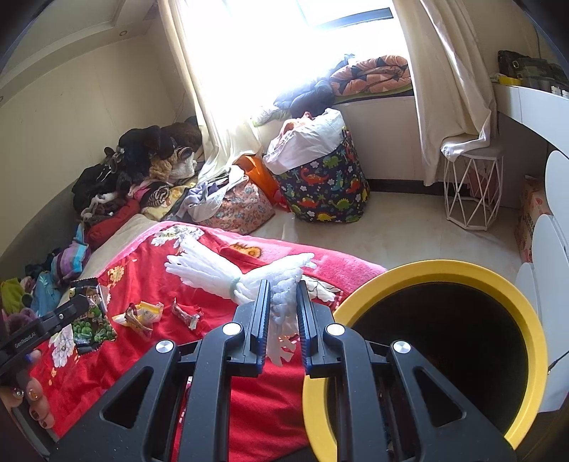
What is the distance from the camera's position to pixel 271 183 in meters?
1.714

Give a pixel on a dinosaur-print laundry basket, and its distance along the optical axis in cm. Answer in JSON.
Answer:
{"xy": [327, 192], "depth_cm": 113.1}

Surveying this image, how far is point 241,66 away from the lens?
1.521 meters

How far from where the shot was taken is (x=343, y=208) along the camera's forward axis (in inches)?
46.71

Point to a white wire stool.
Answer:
(473,192)

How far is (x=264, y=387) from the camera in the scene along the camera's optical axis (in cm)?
19.2

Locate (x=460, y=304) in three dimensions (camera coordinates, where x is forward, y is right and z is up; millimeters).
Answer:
(199, 225, -90)

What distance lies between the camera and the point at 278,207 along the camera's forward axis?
5.579ft

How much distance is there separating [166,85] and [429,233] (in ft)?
9.855

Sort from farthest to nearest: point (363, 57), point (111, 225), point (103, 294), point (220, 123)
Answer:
point (220, 123) > point (111, 225) > point (363, 57) > point (103, 294)

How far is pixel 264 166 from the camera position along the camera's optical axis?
1.728 metres

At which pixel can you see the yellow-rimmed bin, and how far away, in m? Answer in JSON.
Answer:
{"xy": [445, 271], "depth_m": 0.206}

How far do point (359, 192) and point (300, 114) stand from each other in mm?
637

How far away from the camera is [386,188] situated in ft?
4.389

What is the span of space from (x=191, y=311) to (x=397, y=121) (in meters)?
1.329

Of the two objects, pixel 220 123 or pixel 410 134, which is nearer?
pixel 410 134

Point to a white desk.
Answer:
[526,103]

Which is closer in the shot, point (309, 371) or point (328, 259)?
point (309, 371)

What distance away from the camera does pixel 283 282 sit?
0.135 m

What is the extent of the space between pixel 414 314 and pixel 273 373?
190 millimetres

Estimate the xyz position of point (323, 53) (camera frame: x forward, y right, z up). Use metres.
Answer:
(1.152, 0.285, 1.295)
